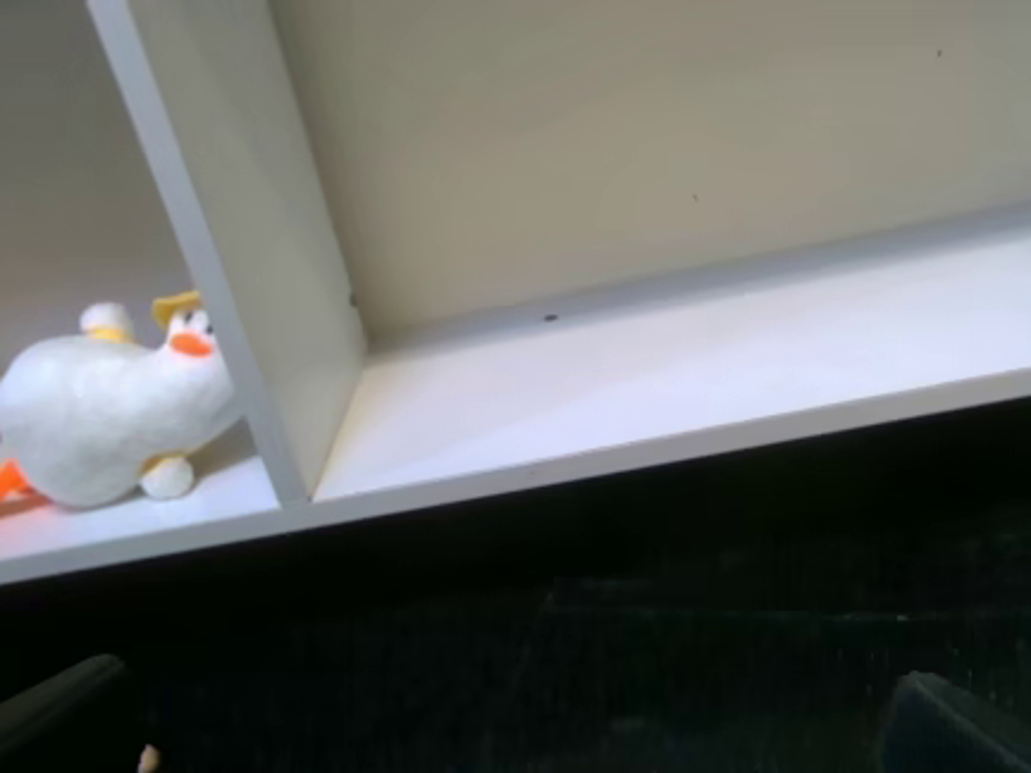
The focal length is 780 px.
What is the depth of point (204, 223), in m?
0.267
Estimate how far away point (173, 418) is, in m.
0.339
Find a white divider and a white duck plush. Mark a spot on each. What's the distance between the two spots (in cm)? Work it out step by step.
White divider: pixel (194, 51), depth ≈ 28.7 cm
White duck plush: pixel (115, 406), depth ≈ 33.3 cm
Gap in the image plane ≈ 14.0 cm
Depth gap = 33.3 − 28.7 = 4.6 cm
Total distance = √(gap in the image plane² + depth gap²) = √(14.0² + 4.6²) = 14.7 cm
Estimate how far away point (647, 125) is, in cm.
44.0
